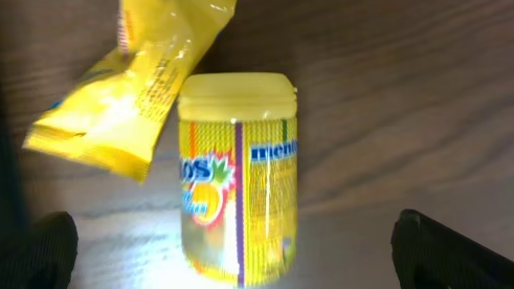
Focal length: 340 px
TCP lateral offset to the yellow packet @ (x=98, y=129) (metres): left 0.06
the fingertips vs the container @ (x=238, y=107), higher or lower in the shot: lower
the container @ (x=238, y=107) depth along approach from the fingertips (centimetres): 6
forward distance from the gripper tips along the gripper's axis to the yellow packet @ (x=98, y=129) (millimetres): 76
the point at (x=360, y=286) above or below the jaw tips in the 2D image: below
